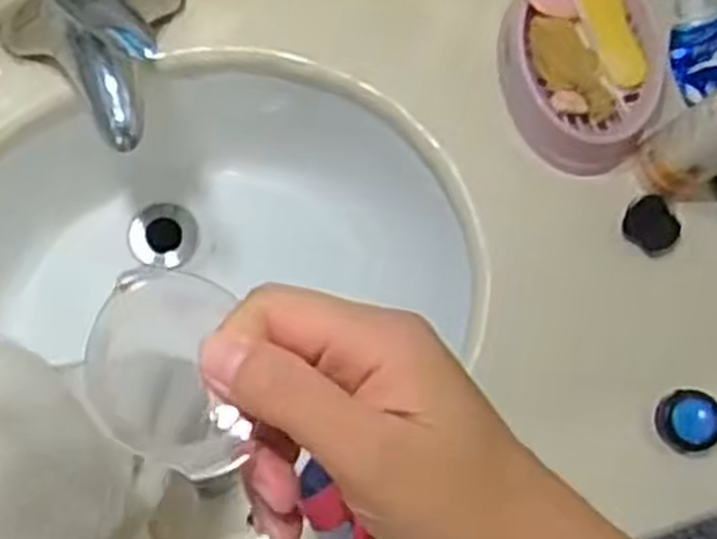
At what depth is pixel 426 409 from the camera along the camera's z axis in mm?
272

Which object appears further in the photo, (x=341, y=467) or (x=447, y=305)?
(x=447, y=305)

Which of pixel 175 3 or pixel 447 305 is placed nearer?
pixel 175 3

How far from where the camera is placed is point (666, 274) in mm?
676

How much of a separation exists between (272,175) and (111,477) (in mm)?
453

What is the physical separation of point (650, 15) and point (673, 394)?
0.266m

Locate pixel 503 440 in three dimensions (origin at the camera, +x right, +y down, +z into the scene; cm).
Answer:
(4.3, 5.2, 28.1)

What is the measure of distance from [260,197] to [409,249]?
138 millimetres

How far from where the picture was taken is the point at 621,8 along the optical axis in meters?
0.682

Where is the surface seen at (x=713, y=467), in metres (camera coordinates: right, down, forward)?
(0.239, 0.136, 0.653)

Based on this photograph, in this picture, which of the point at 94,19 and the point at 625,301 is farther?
the point at 625,301

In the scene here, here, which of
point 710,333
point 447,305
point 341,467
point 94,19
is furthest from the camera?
point 447,305

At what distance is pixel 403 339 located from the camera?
282 millimetres

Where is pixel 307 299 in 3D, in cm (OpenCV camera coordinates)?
(-1.7, 1.0, 29.1)

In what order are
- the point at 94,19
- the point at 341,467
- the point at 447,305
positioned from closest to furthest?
the point at 341,467 < the point at 94,19 < the point at 447,305

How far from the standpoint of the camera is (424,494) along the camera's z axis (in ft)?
0.870

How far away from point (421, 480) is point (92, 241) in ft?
1.949

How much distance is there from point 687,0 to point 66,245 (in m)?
0.530

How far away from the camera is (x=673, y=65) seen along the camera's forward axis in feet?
2.273

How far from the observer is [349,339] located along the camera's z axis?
0.283 metres

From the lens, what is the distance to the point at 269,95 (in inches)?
30.00

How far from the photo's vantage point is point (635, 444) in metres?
0.673

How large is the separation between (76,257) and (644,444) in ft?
1.598
